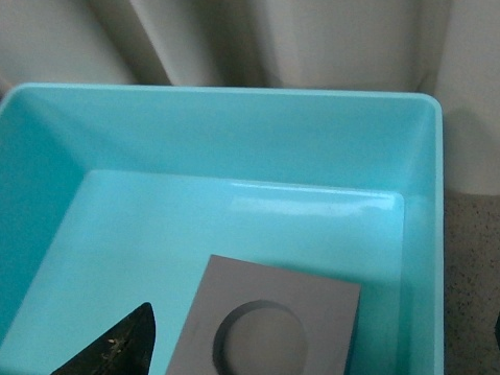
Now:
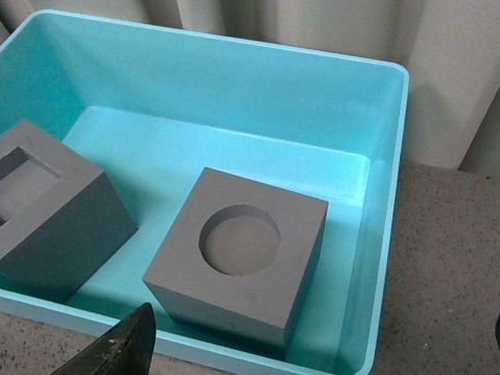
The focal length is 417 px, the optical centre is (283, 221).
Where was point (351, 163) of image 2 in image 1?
[382, 205]
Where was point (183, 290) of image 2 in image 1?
out of view
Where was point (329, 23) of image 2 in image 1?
[336, 57]
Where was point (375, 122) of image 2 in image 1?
[404, 158]
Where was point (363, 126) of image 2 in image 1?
[391, 163]
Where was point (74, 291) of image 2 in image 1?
out of view
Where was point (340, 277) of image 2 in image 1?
[385, 349]
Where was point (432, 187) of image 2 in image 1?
[481, 221]
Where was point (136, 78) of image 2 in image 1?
[131, 140]
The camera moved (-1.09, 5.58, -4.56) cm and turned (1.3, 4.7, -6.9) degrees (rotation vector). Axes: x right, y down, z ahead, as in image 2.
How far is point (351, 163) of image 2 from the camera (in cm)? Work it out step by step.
Match in image 1: (382, 205)
Lens distortion: small
With the camera's turn undone = (382, 205) rotated by (-1.3, -4.7, 6.9) degrees = (347, 224)
Shift in y = 224 - 163 = 61 px
Pixels from centre = 224 - 221 = 3 px
Depth = (focal length × move down - pixels from centre × move ahead) / shift = (417 × 5.58 - 3 × (-4.56)) / 61 = (2326.86 - (-13.68)) / 61 = 2340.54 / 61 = 38.4 cm
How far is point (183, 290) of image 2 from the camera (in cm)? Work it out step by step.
Match in image 1: out of view, so can't triangulate
Estimated depth ≈ 23.9 cm
